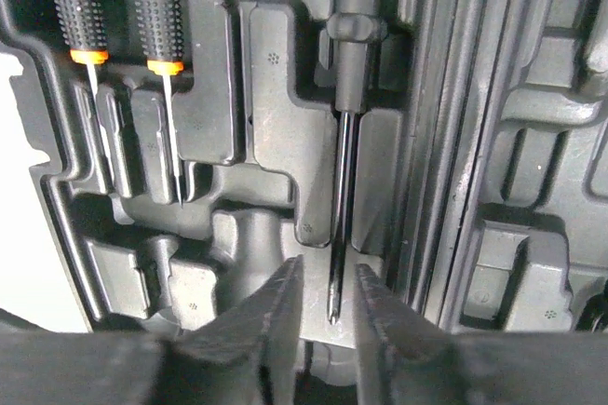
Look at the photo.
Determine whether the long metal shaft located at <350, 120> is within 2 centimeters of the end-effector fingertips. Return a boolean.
false
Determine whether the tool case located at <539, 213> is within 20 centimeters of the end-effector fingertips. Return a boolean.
true
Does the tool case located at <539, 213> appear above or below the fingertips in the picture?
above
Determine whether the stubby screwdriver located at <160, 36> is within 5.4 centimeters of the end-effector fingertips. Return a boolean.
false
